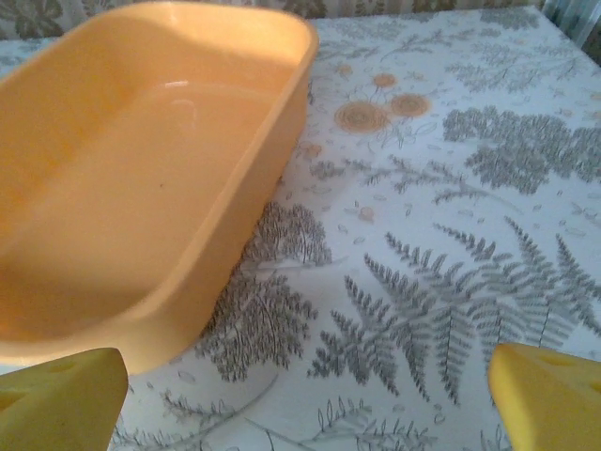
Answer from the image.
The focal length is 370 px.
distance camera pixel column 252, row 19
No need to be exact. 252 mm
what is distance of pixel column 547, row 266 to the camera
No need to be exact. 195 mm
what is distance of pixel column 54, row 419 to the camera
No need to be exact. 69 mm
